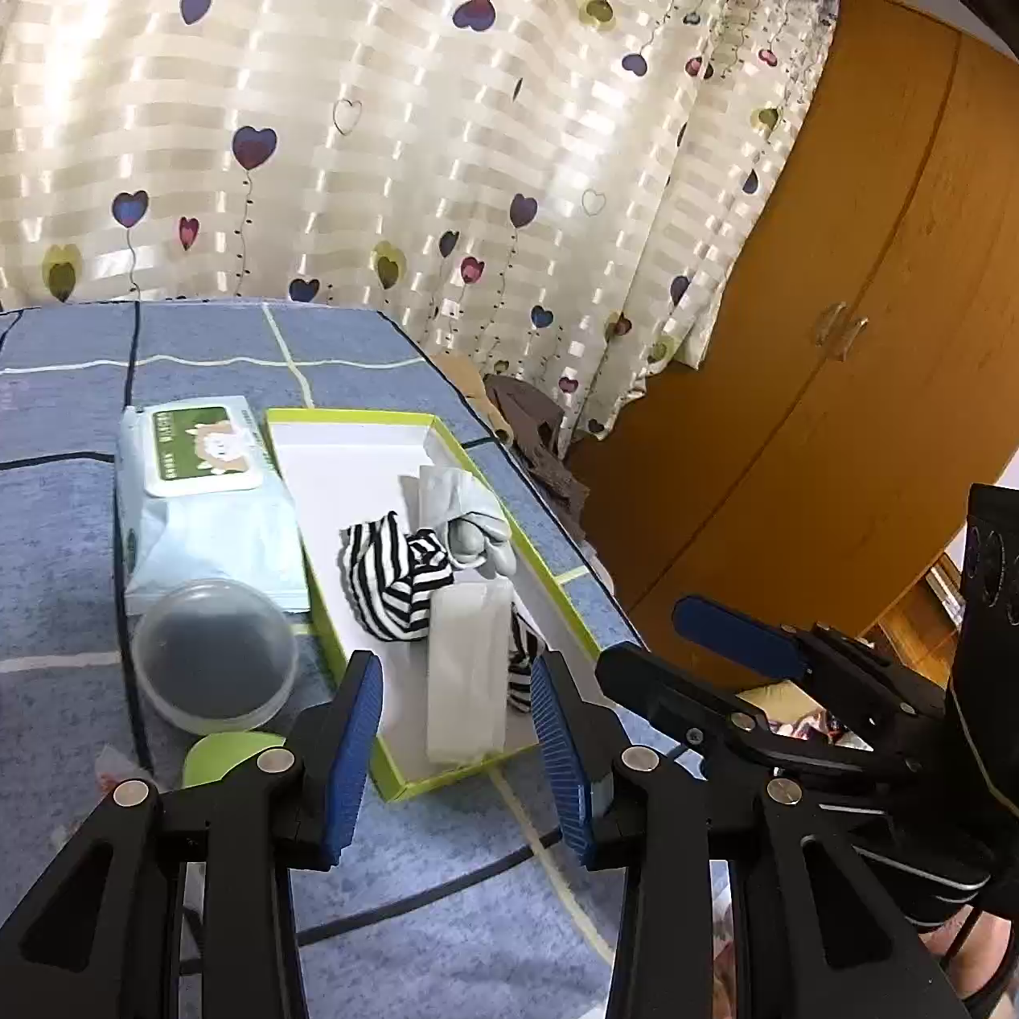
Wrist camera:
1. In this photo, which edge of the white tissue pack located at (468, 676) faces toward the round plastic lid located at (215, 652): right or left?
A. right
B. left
B
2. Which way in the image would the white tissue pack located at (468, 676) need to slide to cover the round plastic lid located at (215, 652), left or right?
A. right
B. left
B
